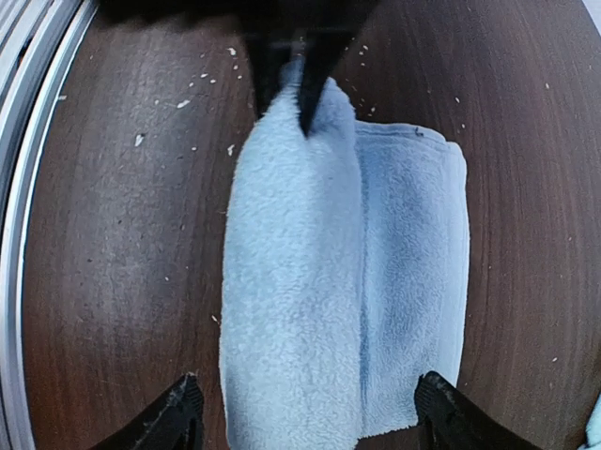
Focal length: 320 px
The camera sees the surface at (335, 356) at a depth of 11.0cm.
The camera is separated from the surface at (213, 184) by 16.2cm.
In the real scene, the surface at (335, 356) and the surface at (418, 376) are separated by 7.3cm, point to point.
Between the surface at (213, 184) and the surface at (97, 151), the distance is 7.3cm.
